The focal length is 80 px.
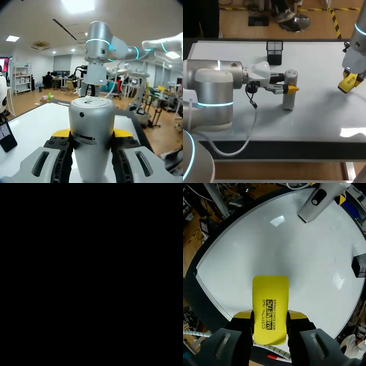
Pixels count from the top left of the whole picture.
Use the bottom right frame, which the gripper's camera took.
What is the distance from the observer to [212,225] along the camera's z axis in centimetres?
62.3

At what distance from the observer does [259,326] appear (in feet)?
0.278

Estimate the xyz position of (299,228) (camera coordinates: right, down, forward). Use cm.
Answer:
(7.6, -13.4, 20.2)

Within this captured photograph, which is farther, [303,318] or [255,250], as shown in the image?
[255,250]

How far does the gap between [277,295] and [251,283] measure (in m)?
0.107

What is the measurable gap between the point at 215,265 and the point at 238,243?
0.301 feet

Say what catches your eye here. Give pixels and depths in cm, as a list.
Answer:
- eraser [270, 293]: 9.2 cm

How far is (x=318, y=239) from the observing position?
205mm

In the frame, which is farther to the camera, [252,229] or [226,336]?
[252,229]

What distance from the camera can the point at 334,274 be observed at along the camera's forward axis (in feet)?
0.661

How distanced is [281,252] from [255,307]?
0.477 ft

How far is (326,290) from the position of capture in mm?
195

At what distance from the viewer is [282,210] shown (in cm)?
20.5

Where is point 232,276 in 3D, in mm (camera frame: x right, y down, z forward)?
(-104, 6, 179)

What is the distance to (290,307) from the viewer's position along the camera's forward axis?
0.185 metres

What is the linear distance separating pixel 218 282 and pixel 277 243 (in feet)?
0.602

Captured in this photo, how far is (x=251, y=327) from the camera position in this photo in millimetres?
75

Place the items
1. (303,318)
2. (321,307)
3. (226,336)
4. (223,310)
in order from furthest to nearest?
(321,307)
(223,310)
(303,318)
(226,336)
